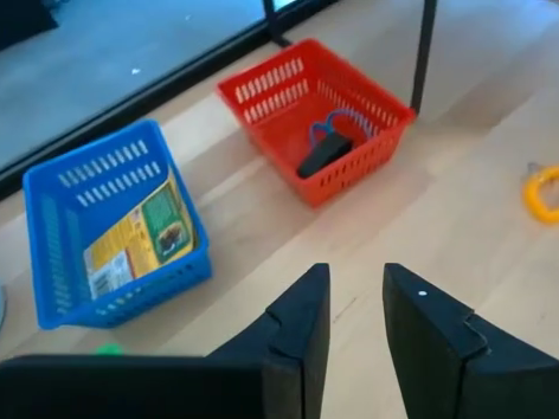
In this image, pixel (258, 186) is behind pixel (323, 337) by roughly 10.9 inches.
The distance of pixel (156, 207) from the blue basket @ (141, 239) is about 1.1 inches.
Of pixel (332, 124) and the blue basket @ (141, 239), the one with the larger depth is pixel (332, 124).
